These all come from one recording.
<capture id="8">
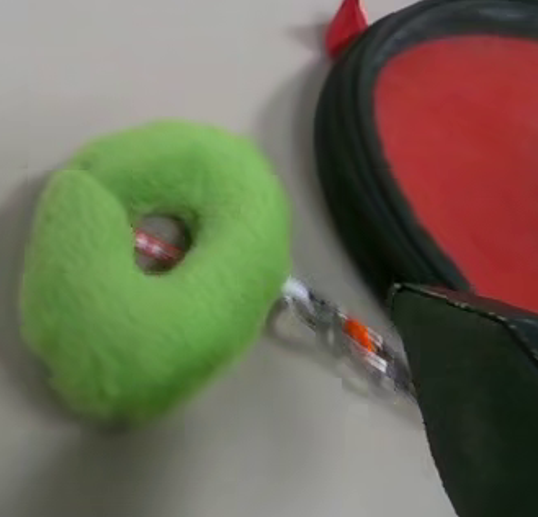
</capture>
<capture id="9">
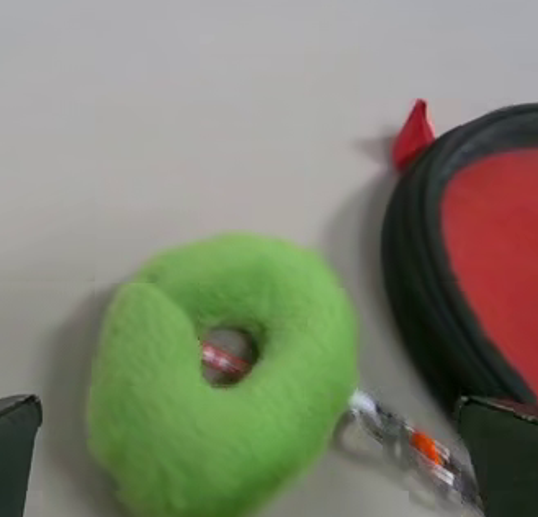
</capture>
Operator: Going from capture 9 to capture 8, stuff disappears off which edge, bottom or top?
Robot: top
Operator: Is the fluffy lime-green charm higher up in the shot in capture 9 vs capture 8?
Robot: no
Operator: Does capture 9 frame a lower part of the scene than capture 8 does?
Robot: no
